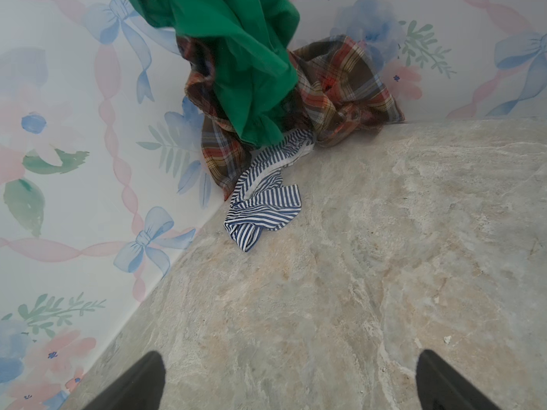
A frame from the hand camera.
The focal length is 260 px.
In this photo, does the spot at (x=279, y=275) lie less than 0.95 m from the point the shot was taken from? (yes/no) Yes
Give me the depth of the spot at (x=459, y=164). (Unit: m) Approx. 0.400 m
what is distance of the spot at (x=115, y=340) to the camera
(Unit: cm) Approx. 52.1 cm
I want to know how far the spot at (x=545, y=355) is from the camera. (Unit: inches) Approx. 8.7 in
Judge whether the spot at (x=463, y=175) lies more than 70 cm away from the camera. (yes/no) No
